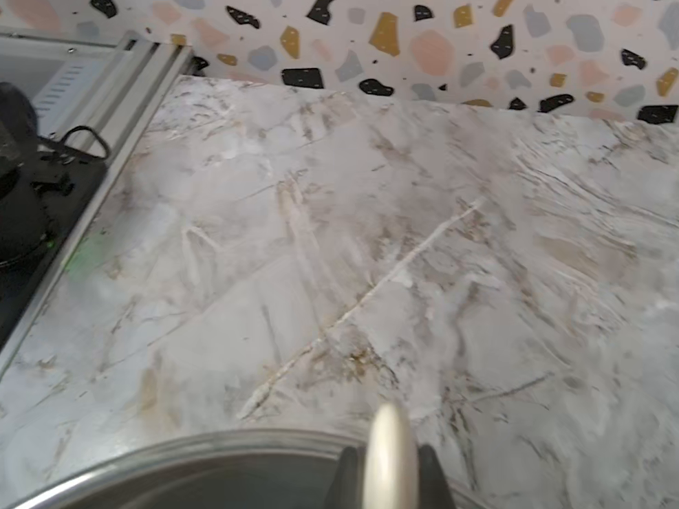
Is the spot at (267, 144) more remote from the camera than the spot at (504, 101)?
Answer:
No
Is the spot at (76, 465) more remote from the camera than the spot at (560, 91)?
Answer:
No
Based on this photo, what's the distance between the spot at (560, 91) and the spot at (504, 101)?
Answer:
It's about 74 millimetres.
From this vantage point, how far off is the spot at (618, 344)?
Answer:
Estimated at 365 millimetres.
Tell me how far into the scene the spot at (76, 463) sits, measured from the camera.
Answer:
It's roughly 321 millimetres from the lens.
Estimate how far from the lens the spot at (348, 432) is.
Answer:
Around 329 millimetres.
